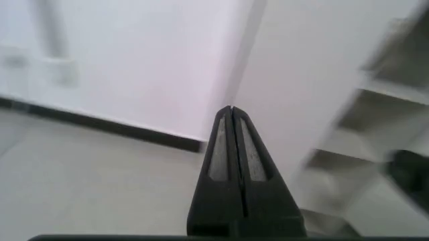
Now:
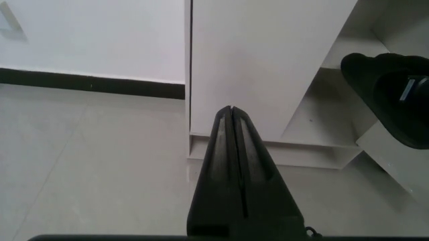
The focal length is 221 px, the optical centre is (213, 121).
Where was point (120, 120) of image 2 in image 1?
[141, 164]
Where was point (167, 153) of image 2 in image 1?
[180, 201]
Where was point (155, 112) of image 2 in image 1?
[172, 161]
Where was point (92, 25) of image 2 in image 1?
[138, 87]
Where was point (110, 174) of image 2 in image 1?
[128, 214]
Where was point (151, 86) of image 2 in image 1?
[172, 138]
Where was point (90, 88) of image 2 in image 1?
[120, 132]
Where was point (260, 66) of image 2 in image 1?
[273, 150]
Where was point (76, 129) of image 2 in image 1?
[103, 168]
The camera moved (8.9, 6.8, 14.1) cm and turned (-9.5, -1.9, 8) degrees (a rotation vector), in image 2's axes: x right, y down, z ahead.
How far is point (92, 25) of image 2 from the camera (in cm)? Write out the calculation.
Match in image 1: (138, 87)
Lens distortion: small
Without the rotation = (138, 87) rotated by (9.5, 1.9, -8) degrees = (137, 60)
Shift in x = 137 - 92 = 45 px
Pixels from centre = 137 - 213 = -76 px
Depth = (focal length × move right - pixels from centre × move ahead) / shift = (221 × 8.9 - (-76) × 14.1) / 45 = (1966.9 - (-1071.6)) / 45 = 3038.5 / 45 = 67.5 cm
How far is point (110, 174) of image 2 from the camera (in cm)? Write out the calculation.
Match in image 1: (128, 214)
Lens distortion: small
Without the rotation = (128, 214) rotated by (9.5, 1.9, -8) degrees = (151, 182)
Shift in x = 151 - 110 = 41 px
Pixels from centre = 151 - 213 = -62 px
Depth = (focal length × move right - pixels from centre × move ahead) / shift = (221 × 8.9 - (-62) × 14.1) / 41 = (1966.9 - (-874.2)) / 41 = 2841.1 / 41 = 69.3 cm
